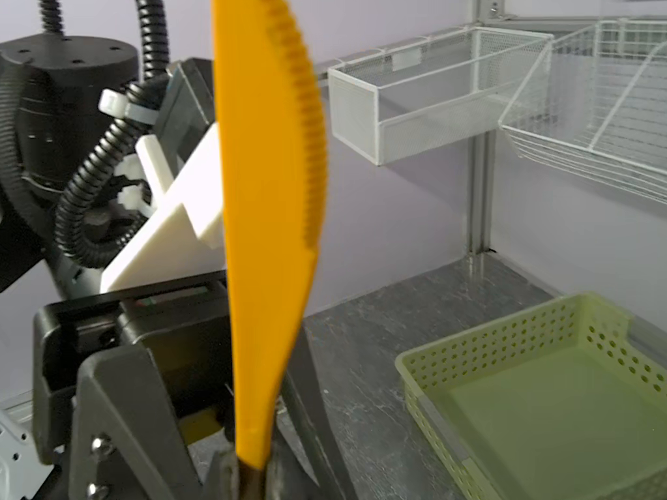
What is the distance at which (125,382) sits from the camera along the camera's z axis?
125mm

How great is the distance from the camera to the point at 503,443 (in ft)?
1.921

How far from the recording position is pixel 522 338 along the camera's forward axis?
0.664m

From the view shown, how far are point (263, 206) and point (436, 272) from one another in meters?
0.842

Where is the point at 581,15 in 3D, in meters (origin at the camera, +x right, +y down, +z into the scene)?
(0.318, -0.294, 0.642)

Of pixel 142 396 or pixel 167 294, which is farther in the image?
pixel 167 294

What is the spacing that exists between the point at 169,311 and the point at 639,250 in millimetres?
706

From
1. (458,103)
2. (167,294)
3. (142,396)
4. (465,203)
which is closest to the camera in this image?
(142,396)

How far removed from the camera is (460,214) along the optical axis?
3.038 feet

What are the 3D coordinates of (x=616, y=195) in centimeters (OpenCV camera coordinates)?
(37.8, -7.3, 69.3)

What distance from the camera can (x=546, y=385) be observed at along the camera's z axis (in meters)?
0.651

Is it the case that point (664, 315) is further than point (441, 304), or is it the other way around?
point (441, 304)

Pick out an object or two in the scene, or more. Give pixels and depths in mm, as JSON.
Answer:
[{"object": "knife", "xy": [264, 171], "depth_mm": 60}, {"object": "pale green basket", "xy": [577, 415], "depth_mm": 612}]

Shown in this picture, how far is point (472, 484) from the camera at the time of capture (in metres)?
0.504

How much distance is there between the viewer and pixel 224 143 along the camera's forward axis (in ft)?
0.194

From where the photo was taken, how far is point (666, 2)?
1.789 ft

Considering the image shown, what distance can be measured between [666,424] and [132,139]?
66.8 centimetres

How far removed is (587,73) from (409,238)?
368mm
